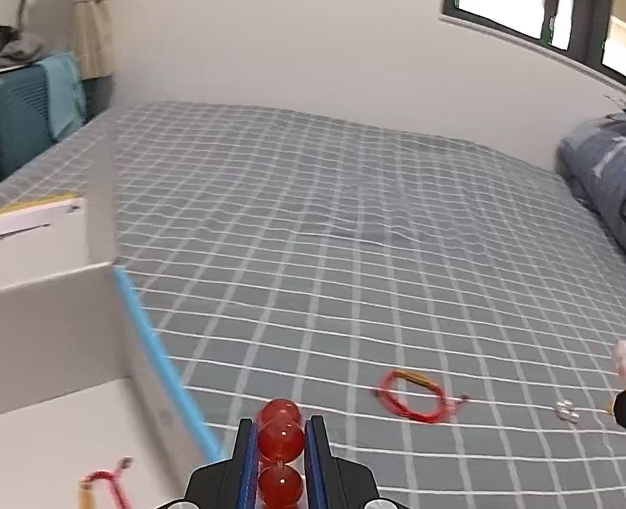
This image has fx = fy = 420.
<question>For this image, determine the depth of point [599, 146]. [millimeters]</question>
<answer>About 973 mm from the camera.</answer>
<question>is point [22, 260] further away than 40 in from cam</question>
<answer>Nope.</answer>
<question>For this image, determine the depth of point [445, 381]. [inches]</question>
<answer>Roughly 15.8 in.</answer>
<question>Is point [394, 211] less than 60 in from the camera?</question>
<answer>Yep.</answer>
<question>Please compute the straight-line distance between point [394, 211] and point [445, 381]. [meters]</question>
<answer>About 0.461 m.</answer>
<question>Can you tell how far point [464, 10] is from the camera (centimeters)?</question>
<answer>Looks like 104.2 cm.</answer>
